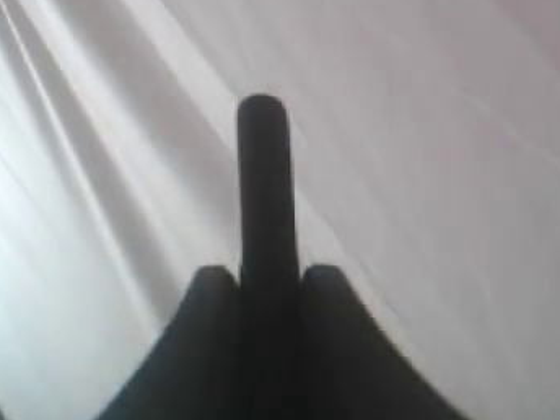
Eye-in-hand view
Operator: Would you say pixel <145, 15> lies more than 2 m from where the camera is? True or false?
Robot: False
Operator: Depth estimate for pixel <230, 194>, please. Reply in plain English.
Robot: Somewhere near 0.827 m.
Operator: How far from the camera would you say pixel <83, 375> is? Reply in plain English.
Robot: It's 1.445 m away.
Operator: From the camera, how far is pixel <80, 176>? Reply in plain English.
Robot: 1.096 m, roughly.
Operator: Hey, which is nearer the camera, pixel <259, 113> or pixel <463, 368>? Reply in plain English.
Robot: Pixel <259, 113>.
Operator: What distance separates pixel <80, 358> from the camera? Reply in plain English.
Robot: Pixel <80, 358> sits about 1.427 m away.
